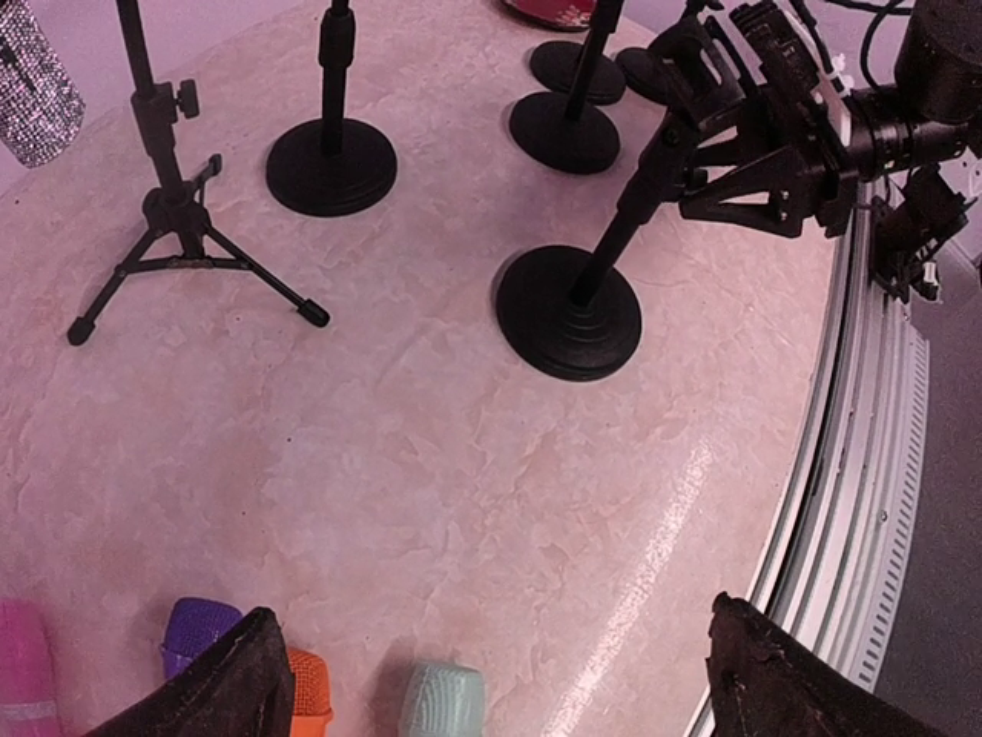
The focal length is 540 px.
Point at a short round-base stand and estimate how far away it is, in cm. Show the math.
Location: (571, 341)
Edges: (505, 272), (630, 355)
Span in the image = √((630 - 505)² + (355 - 272)²) = 150 px
Actual span ≈ 11.0 cm
Depth = focal length · actual span / span in the image = 540 · 11.0 / 150 = 39.6 cm
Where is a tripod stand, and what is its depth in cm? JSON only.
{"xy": [175, 208], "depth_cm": 28.6}
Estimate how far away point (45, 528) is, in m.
0.25
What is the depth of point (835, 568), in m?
0.36
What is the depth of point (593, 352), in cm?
37.9
